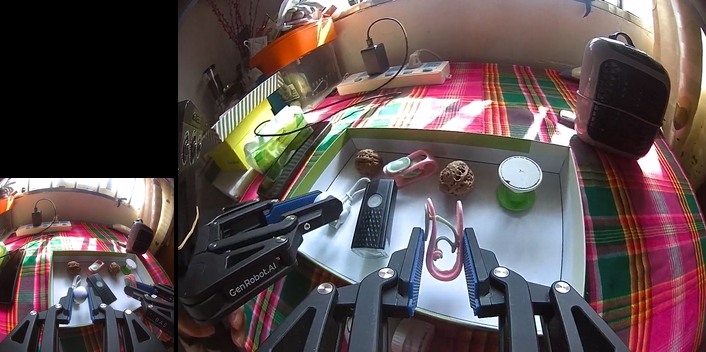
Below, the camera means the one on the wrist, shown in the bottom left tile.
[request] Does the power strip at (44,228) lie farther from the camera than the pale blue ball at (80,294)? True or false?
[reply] true
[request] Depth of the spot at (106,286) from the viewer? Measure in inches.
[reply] 5.6 in
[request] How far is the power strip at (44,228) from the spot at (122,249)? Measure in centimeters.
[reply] 32.9 cm
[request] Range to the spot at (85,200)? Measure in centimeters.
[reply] 37.7 cm
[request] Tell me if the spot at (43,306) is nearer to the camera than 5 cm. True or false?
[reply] false
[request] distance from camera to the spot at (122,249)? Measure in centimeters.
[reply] 30.4 cm
